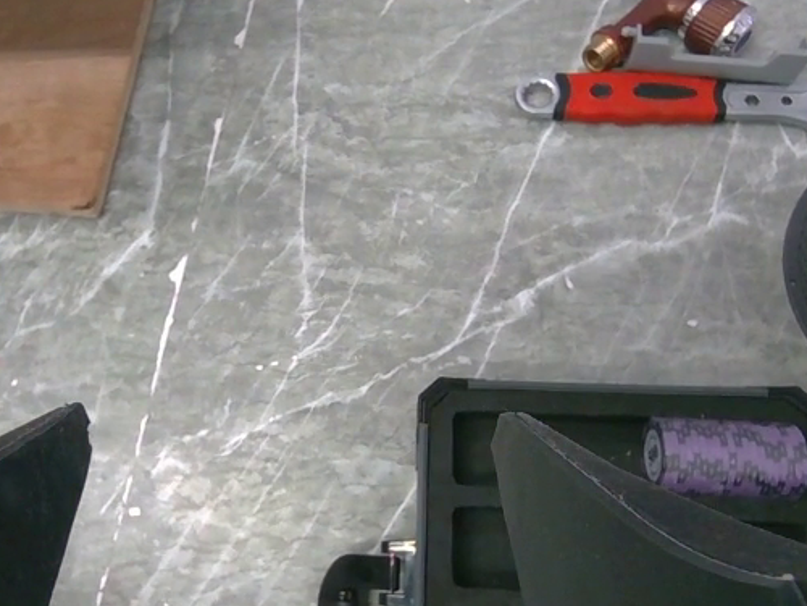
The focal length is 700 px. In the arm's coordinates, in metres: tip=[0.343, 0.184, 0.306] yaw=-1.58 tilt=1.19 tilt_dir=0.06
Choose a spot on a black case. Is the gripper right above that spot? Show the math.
Black case: pixel (441, 576)
Spot straight below the gripper: (386, 515)
Offset right in the image ~ 0.032 m
Offset up in the image ~ -0.034 m
Image right, in the arm's axes = (cos(yaw), sin(yaw)) = (cos(-1.58), sin(-1.58)) = (-0.009, -1.000)
Image up, in the arm's axes = (-sin(yaw), cos(yaw)) = (1.000, -0.009)
Move = offset right * image right + offset up * image up = 0.032 * (-0.009, -1.000) + (-0.034) * (1.000, -0.009) = (-0.034, -0.032) m
Goal = tip + move = (0.343, 0.184) + (-0.034, -0.032) = (0.309, 0.152) m
Distance to move = sqrt((-0.034)**2 + (-0.032)**2) = 0.047 m
Lined up (within 0.02 m)? 0.047 >= 0.02, so no
